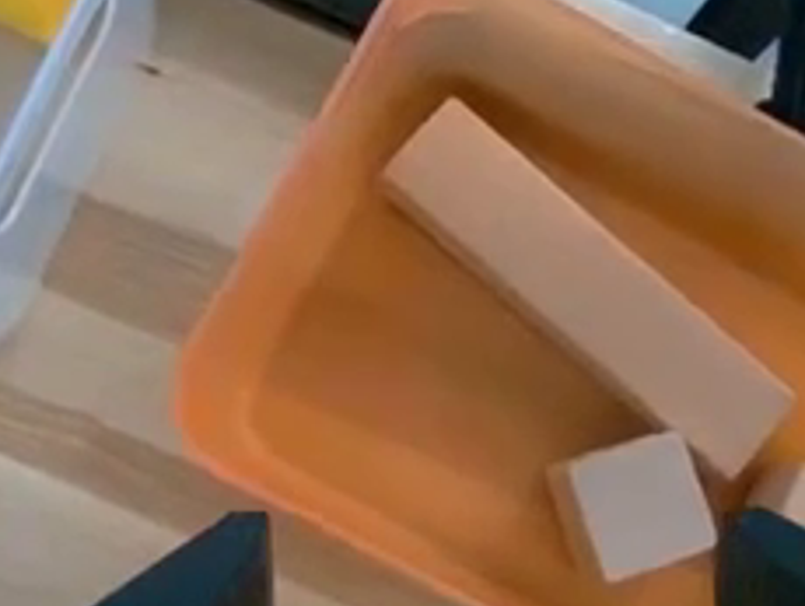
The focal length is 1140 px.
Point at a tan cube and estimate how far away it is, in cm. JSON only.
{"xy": [635, 506], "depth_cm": 27.6}
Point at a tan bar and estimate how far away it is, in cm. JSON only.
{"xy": [582, 331], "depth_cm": 29.8}
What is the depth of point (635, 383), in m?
0.30
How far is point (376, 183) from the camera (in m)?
0.31
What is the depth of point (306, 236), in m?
0.30
